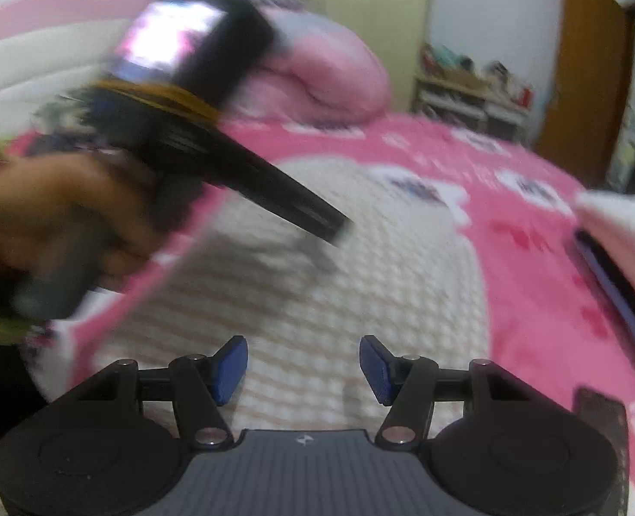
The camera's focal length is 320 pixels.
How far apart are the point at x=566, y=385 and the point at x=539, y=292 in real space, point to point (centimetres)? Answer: ~14.1 cm
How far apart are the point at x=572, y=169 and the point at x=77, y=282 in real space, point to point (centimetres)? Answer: ~264.1 cm
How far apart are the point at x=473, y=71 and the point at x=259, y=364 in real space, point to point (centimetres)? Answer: ~239.7 cm
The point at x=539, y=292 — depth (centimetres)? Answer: ~32.1 cm
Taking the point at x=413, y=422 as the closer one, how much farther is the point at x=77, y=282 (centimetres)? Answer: ~6.5 cm
